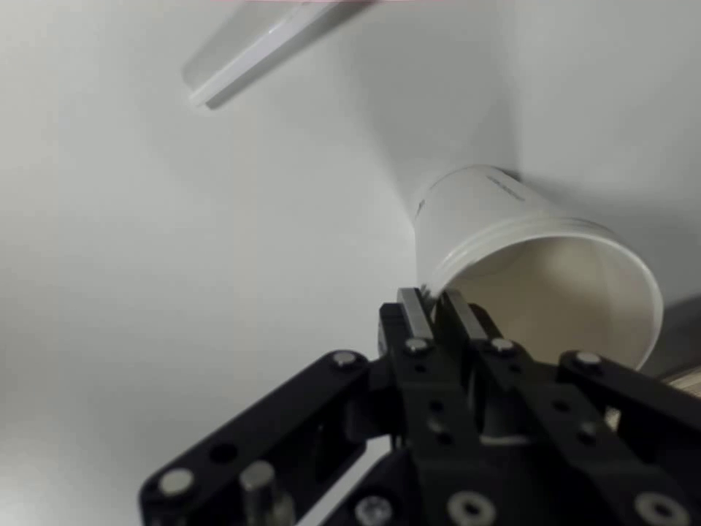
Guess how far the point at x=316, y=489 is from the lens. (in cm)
around 10.7 centimeters
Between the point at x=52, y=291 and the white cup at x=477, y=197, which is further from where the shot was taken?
the point at x=52, y=291
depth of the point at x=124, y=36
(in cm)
around 20.9 centimeters
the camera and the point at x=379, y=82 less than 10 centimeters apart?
no
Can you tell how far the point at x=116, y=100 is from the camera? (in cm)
around 22.1 centimeters
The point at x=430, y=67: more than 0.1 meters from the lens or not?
yes
